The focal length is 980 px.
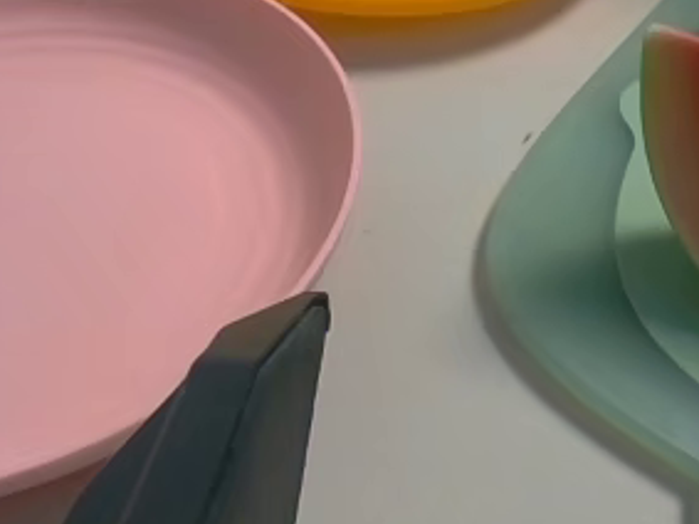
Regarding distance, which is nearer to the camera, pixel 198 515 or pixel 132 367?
pixel 198 515

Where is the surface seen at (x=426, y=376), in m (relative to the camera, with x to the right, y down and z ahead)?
(0.018, 0.027, 0.228)

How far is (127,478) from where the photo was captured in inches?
3.58

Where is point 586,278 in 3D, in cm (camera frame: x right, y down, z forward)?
(6.0, 0.4, 24.1)

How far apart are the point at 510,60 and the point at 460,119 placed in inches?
1.42

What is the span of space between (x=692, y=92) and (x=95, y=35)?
0.637ft

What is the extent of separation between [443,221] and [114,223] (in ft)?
0.28

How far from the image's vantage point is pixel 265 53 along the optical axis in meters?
0.29

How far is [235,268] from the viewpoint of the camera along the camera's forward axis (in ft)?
0.83

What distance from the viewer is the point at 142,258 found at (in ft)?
0.84

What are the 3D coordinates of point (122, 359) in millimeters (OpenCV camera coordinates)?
(-51, 22, 235)

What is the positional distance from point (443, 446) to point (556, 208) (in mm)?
80

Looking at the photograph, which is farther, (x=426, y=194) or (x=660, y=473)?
(x=426, y=194)

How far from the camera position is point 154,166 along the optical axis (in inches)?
11.06

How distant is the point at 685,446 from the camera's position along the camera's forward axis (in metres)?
0.20

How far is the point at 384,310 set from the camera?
244 mm

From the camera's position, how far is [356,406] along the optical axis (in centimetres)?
22.4

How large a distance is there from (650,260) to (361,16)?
145 millimetres

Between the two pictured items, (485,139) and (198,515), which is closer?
(198,515)

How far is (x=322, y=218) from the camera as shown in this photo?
249mm

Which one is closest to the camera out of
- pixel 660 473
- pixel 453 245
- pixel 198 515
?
pixel 198 515

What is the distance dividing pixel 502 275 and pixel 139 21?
14.7 centimetres

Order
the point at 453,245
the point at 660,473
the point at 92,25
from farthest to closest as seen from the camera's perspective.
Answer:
the point at 92,25 > the point at 453,245 > the point at 660,473
